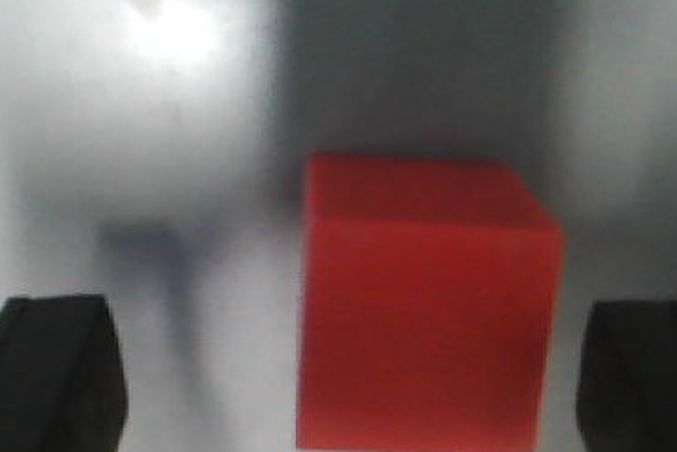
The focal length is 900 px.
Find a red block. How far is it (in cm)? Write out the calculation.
Position in the image: (431, 255)
Edge pixels: (305, 301), (552, 311)
Size in pixels = √((552 − 305)² + (311 − 301)²) = 247 px
Physical size ≈ 3.4 cm
Depth = focal length × physical size ÷ size in pixels = 900 × 3.4 ÷ 247 = 12.4 cm
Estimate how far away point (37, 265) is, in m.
0.16
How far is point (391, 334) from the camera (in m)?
0.12
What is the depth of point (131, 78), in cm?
14.8
